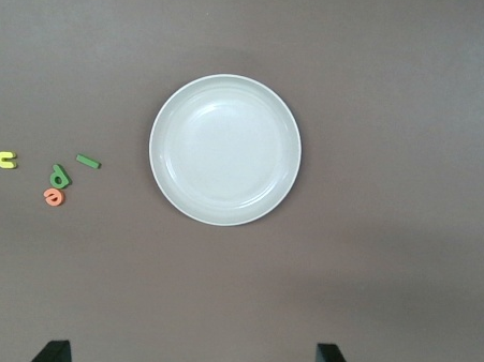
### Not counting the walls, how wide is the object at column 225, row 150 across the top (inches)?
7.2

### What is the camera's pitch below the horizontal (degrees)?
81

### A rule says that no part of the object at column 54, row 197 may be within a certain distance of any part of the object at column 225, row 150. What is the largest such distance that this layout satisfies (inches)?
5.5

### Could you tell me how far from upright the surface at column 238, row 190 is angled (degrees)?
89

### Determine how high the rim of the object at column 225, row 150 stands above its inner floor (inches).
0.7

